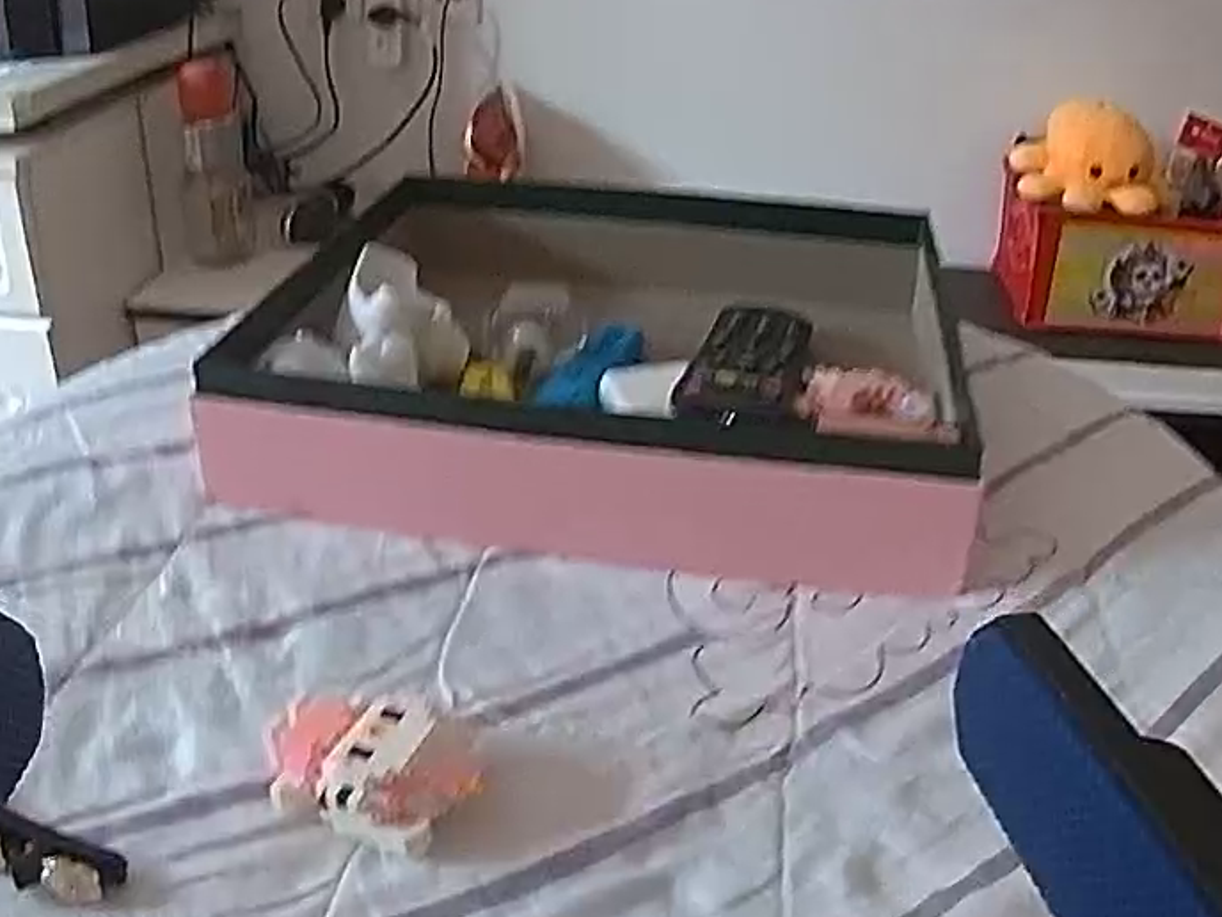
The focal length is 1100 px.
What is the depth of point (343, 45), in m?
1.511
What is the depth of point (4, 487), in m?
0.407
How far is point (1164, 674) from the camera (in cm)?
28.4
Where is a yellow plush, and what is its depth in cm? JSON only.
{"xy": [1098, 159], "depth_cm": 114.5}
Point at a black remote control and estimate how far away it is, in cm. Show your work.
Position in the image: (753, 366)
Edges: (697, 356), (806, 375)
Apparent size = √((806 - 697)² + (375 - 356)²) = 111 px
True size ≈ 4.5 cm
Distance = focal length × true size / apparent size = 1100 × 4.5 / 111 = 44.6 cm
